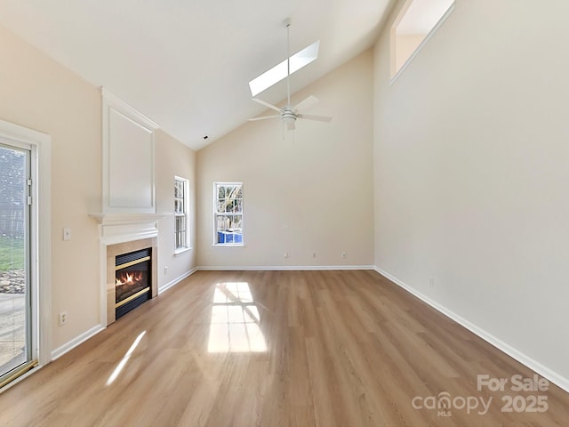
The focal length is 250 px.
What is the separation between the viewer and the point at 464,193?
3053 mm

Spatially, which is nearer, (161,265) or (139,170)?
(139,170)

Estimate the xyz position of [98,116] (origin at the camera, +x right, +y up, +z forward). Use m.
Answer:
(-2.16, 1.13, 2.93)

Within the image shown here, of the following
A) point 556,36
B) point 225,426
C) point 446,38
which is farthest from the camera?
point 446,38

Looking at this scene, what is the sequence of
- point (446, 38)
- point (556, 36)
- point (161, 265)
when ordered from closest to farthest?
point (556, 36), point (446, 38), point (161, 265)

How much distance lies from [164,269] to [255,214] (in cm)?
236

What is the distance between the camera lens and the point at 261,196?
6.16 metres

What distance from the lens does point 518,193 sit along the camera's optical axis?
235cm

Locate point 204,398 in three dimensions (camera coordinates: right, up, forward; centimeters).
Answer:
(-58, -135, 185)

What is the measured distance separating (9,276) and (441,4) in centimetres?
693

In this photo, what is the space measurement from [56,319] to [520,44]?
5.03 meters

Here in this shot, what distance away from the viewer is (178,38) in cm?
290

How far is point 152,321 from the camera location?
3.24 metres

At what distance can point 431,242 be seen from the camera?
3.74 metres

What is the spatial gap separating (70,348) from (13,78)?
2.49 meters

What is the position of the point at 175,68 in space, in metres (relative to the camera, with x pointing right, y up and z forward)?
(-1.40, 1.87, 3.26)

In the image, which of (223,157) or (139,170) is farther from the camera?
(223,157)

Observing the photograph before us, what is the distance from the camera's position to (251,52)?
12.4ft

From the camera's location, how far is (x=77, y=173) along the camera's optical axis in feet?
8.69

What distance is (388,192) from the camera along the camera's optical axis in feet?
17.3

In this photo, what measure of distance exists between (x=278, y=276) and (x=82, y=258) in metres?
3.60

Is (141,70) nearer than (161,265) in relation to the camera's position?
Yes

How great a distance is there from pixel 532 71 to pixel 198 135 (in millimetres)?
5117
